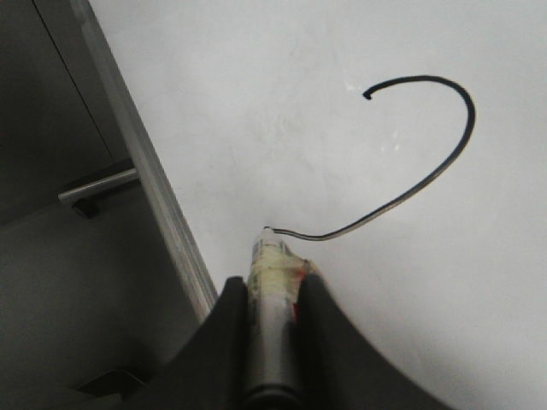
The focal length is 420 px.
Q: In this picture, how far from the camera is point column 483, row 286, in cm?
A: 15.9
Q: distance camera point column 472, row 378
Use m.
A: 0.159
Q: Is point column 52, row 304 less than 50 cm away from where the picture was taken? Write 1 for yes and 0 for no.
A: 0
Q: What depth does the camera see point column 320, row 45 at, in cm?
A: 21.2
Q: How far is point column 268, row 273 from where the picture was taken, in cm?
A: 12.6
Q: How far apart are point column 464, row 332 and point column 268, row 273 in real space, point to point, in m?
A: 0.087
